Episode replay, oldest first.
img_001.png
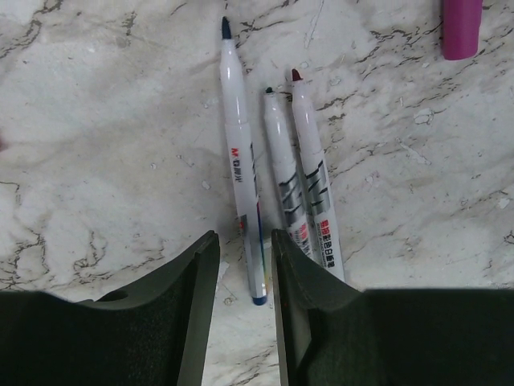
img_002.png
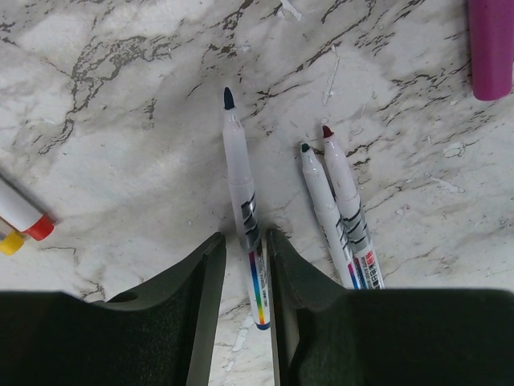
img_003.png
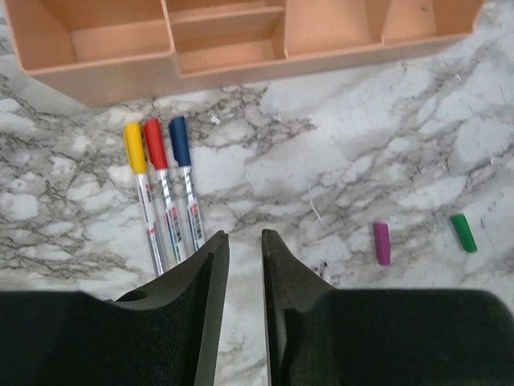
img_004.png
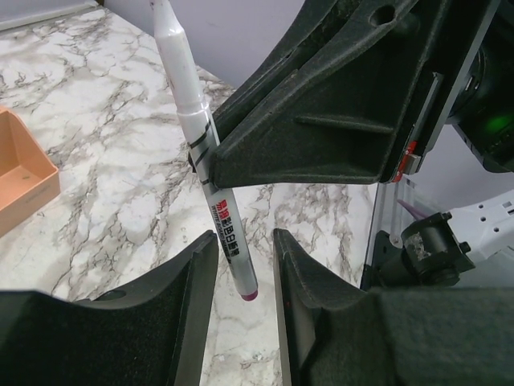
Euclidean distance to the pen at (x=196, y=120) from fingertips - 0.071 m
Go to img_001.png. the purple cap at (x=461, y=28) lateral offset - right 0.078 m
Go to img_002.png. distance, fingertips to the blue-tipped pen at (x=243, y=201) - 0.026 m
